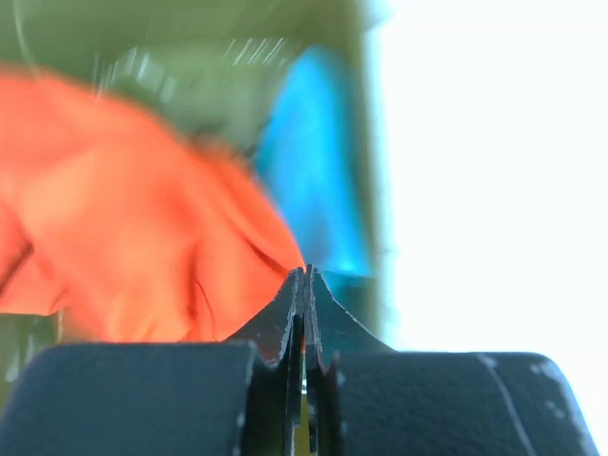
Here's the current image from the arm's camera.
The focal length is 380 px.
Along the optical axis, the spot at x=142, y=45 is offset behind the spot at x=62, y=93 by 7 centimeters.
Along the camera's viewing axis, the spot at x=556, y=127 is 39 centimeters out.
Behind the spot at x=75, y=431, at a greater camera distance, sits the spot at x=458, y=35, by 37 centimeters.
